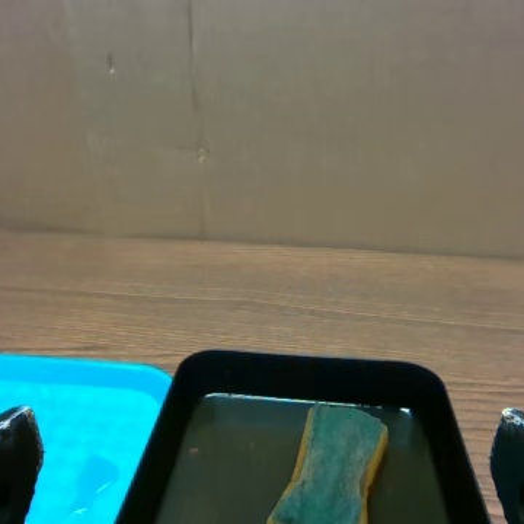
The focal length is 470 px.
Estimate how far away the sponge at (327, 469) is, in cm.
27.7
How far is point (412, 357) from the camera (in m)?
0.42
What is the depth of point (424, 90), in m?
0.54
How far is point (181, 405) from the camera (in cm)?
33.6
